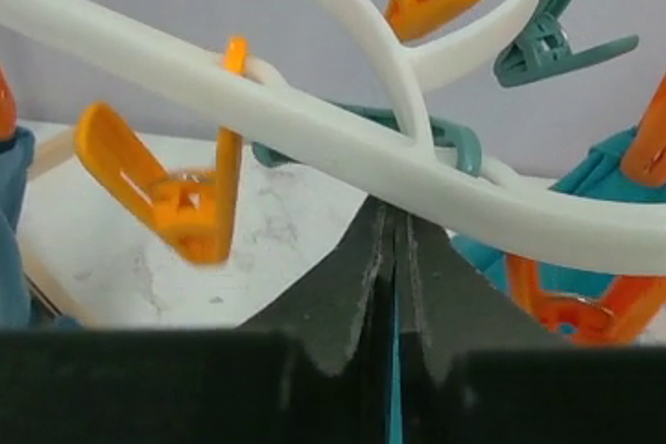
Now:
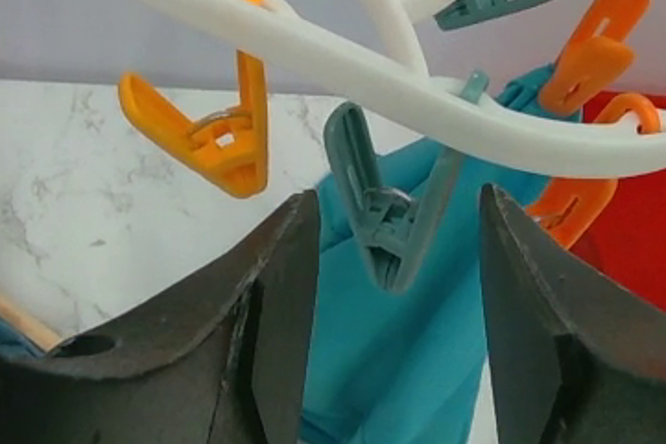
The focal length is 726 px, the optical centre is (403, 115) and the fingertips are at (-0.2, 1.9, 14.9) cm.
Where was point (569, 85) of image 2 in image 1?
[653, 152]
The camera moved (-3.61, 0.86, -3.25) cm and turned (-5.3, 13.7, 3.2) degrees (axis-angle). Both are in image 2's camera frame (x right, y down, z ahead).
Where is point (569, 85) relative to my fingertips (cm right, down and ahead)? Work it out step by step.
Same point in image 1: (653, 152)
Lens distortion: small
Corrected for the turn = (653, 152) rotated by (5.3, -13.7, -3.2) degrees = (470, 76)
Disparity in x = 470 - 569 = -99 px
Pixels from centre = 470 - 403 = 67 px
Depth = (focal length * move right - pixels from centre * move ahead) / disparity = (726 * (-3.61) - 67 * (-3.25)) / (-99) = (-2620.86 - (-217.75)) / (-99) = -2403.11 / (-99) = 24.3 cm
Right of the camera = (x - centre x) * depth / focal length = (569 - 403) * 24.3 / 726 = 5.6 cm
Down from the camera = (y - centre y) * depth / focal length = (85 - 115) * 24.3 / 726 = -1.0 cm
Offset = (right, down, depth) - fingertips = (5.6, -1.0, 24.3) - (-0.2, 1.9, 14.9) = (5.8, -2.9, 9.4) cm
Is that point where the fingertips would close? no
